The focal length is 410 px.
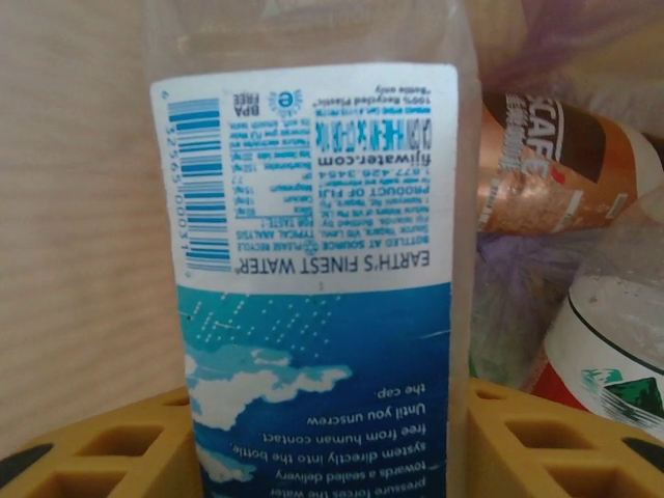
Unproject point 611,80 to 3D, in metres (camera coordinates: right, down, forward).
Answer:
(0.128, -0.075, 0.181)

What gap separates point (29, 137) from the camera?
81mm

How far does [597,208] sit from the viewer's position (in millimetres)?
156

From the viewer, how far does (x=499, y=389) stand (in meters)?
0.08

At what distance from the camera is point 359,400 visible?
0.06 metres

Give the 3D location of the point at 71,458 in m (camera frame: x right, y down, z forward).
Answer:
(-0.039, 0.032, 0.060)

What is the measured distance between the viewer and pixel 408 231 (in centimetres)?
5.6

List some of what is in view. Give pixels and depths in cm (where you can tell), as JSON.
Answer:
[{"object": "brown-labelled bottle", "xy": [550, 166], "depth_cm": 14.9}, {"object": "clear water bottle", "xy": [311, 208]}]

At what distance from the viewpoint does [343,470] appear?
5.8 centimetres

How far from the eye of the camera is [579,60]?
161mm

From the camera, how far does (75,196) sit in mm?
92

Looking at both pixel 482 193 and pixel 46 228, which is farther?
pixel 482 193

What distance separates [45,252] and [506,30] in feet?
0.49

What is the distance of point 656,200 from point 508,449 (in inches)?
5.25

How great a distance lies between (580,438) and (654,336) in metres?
0.10

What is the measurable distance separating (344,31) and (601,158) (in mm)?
139

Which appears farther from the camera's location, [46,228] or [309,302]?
[46,228]

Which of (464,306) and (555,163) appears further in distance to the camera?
(555,163)
